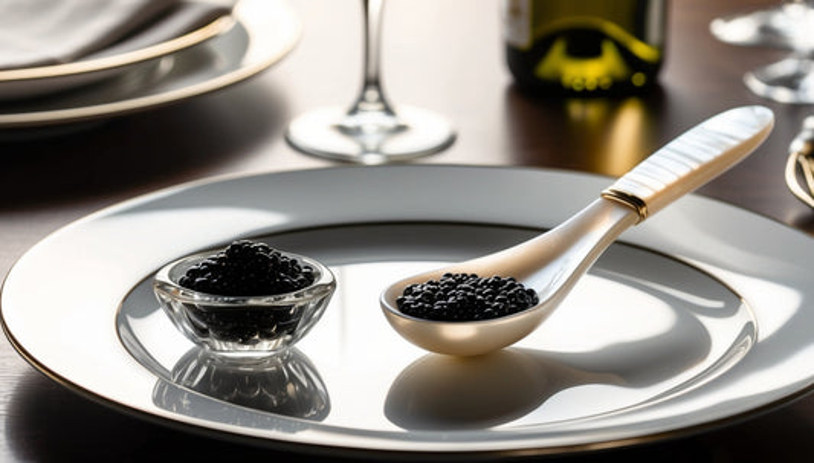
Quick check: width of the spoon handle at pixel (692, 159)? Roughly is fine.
2cm.

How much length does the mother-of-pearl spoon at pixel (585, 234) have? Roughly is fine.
14cm.

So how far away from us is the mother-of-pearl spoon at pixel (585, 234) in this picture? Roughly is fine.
68cm.

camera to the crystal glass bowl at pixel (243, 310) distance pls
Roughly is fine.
62cm.

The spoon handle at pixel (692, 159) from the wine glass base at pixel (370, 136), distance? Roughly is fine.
20cm.

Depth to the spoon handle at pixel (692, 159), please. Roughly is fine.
70cm.

